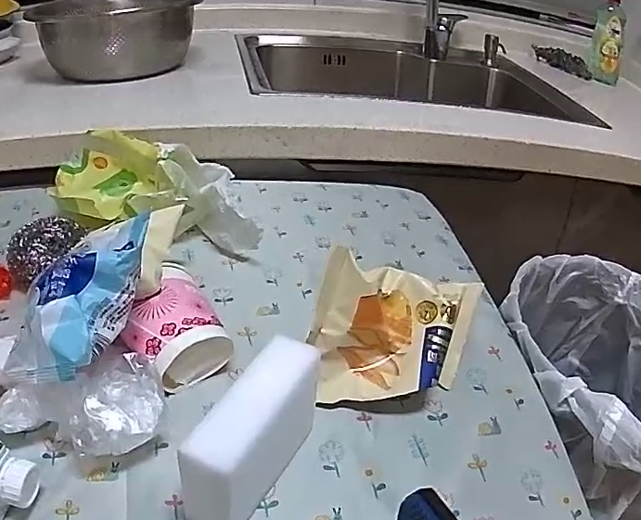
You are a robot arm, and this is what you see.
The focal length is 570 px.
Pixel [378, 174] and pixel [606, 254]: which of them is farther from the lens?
pixel [606, 254]
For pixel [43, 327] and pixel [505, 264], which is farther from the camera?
pixel [505, 264]
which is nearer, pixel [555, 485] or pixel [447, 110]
pixel [555, 485]
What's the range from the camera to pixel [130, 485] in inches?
~11.9 inches
